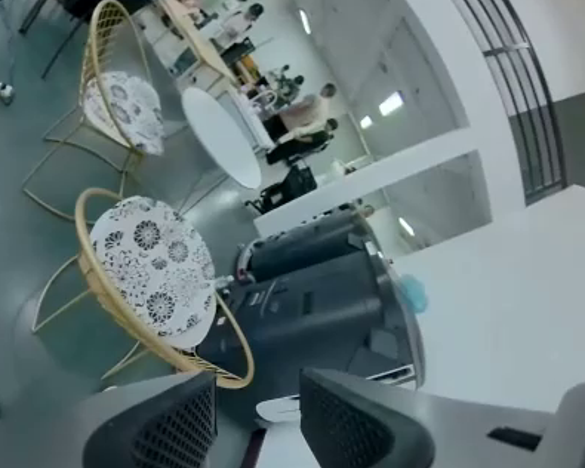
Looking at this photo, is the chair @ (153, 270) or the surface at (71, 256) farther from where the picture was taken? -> The surface at (71, 256).
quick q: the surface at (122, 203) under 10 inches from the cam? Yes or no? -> No.
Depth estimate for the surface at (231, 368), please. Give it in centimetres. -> Approx. 84.1 centimetres.
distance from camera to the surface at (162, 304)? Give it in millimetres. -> Approx. 503 millimetres.
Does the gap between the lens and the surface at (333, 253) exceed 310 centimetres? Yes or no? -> No.
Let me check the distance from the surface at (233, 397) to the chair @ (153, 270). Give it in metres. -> Approx. 0.814 metres.
